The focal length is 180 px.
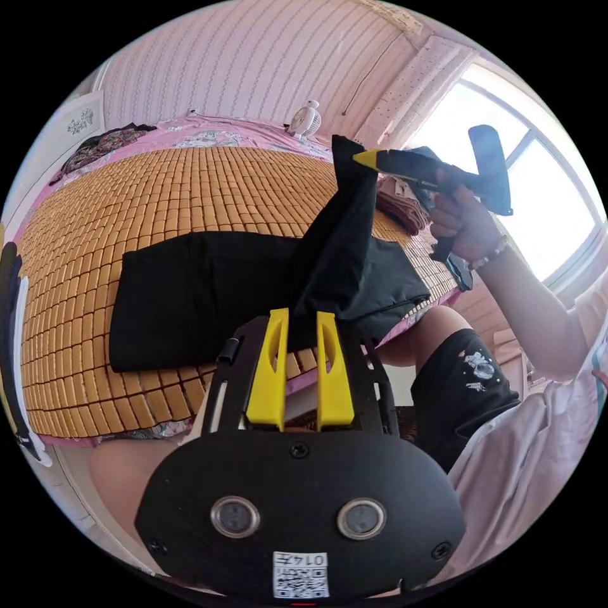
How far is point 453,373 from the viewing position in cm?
26.6

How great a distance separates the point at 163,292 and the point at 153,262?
5.4cm

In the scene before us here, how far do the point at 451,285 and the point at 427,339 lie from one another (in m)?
0.406

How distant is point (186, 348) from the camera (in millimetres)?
175

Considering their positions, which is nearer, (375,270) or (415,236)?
(375,270)

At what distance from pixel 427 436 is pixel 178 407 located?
390 millimetres

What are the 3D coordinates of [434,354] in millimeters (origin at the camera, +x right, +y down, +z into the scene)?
(291, 100, 341)

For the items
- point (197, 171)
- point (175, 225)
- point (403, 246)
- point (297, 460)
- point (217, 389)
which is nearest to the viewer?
point (297, 460)

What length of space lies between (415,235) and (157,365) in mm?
877

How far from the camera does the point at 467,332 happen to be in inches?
12.55

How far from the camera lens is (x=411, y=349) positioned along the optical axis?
1.635 ft

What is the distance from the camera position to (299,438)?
0.161 feet

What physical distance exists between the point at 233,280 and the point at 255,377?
0.660ft

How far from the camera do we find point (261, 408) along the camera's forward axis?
0.063m

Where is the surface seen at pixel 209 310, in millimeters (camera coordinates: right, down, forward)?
(-122, -1, 206)

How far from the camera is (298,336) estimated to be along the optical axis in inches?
9.63

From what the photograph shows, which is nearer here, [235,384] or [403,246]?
[235,384]

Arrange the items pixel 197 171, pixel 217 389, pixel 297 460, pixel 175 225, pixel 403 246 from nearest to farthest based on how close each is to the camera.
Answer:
1. pixel 297 460
2. pixel 217 389
3. pixel 175 225
4. pixel 197 171
5. pixel 403 246

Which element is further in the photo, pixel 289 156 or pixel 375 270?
pixel 289 156

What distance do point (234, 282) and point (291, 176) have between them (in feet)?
1.702

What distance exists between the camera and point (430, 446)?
0.663 ft

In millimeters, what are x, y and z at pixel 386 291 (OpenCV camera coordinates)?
(174, -43, 367)

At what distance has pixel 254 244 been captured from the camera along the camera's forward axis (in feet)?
0.953
